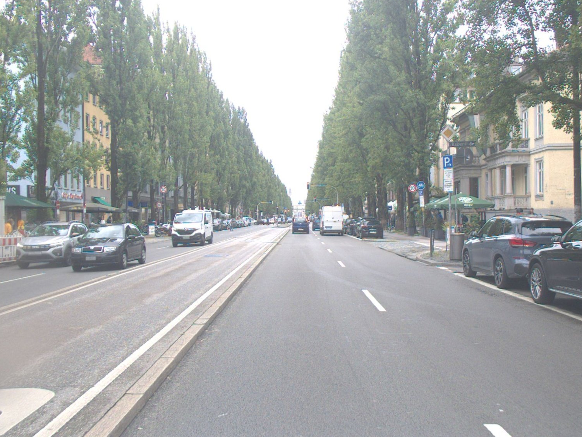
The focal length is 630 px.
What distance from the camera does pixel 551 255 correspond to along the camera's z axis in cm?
1102

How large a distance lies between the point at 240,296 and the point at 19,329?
15.9 feet

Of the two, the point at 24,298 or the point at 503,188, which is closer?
the point at 24,298

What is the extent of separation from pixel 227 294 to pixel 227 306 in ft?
3.56

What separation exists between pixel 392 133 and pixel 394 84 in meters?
10.7

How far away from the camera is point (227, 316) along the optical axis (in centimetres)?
978

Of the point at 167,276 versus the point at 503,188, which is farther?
the point at 503,188

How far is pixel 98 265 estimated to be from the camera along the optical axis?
1955 centimetres

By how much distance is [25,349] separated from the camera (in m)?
6.89

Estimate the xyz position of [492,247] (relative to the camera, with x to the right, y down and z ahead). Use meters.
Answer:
(4.71, 0.64, 14.57)

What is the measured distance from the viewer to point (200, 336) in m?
7.97

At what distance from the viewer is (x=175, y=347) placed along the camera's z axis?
698 cm

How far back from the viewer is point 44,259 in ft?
72.4

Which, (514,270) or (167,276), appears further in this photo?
(167,276)

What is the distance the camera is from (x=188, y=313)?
9400mm

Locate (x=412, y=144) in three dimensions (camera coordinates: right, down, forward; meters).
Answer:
(9.74, -5.59, 49.75)

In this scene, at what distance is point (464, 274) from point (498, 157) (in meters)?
31.3

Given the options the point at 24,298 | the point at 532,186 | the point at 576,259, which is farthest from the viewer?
the point at 532,186

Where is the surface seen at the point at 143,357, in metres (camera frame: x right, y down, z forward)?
(-1.51, 1.35, 6.40)

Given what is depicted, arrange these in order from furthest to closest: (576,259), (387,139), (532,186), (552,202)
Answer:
(387,139) > (532,186) > (552,202) > (576,259)

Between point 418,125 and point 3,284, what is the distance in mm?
35912

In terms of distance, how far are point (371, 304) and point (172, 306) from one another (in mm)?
3519

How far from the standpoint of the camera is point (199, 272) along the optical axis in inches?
642
